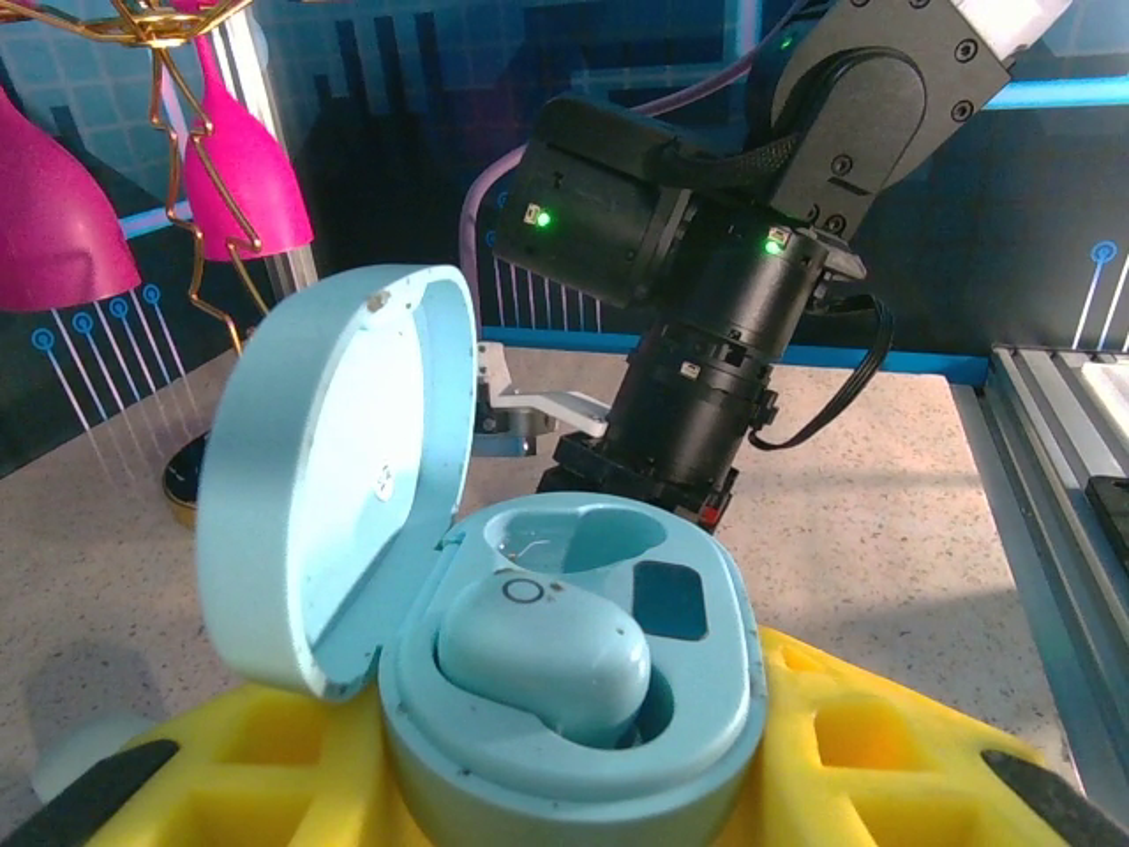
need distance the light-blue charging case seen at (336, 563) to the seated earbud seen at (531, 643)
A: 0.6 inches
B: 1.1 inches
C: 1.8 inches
B
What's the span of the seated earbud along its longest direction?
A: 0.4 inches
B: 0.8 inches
B
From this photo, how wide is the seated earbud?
0.5 inches
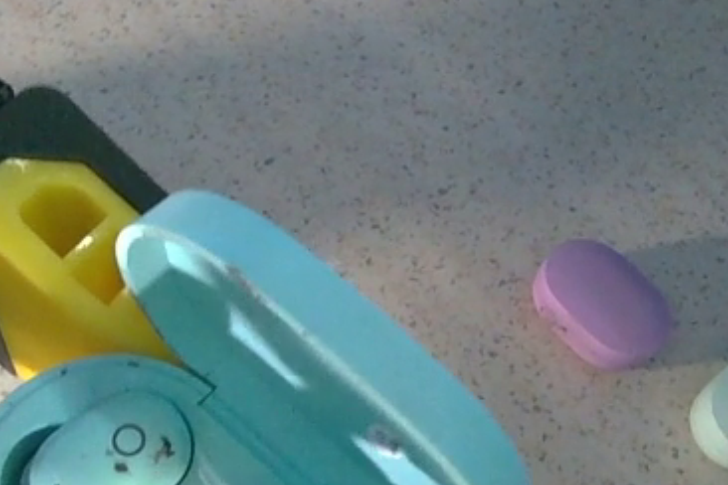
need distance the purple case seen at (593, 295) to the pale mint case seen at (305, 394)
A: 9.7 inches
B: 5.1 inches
A
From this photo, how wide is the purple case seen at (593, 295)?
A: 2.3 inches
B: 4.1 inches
A
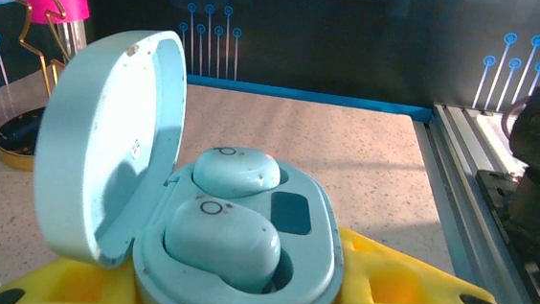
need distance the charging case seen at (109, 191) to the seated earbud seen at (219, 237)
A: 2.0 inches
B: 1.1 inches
B
